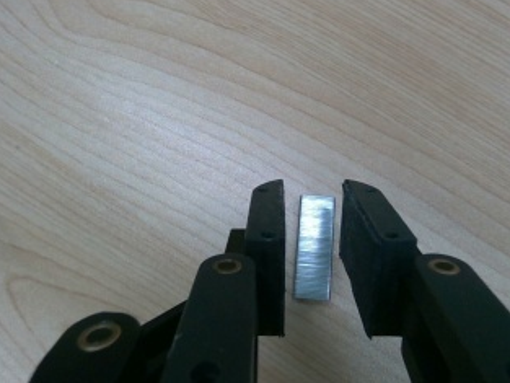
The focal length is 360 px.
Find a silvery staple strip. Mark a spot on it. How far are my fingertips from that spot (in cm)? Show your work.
Where the fingertips would meet: pixel (310, 207), depth: about 11.2 cm
Silvery staple strip: pixel (315, 225), depth: about 12.2 cm
Ahead = object depth - fingertip depth = 12.2 - 11.2 = 1.0 cm
Right of the fingertips: about 0.2 cm
Down from the fingertips: about 0.7 cm
Straight-line distance = sqrt(ahead^2 + right^2 + down^2) = sqrt(1.0^2 + 0.2^2 + 0.7^2) = 1.2 cm
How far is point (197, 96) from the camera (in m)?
0.144
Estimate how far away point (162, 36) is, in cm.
15.2
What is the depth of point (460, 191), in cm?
13.4
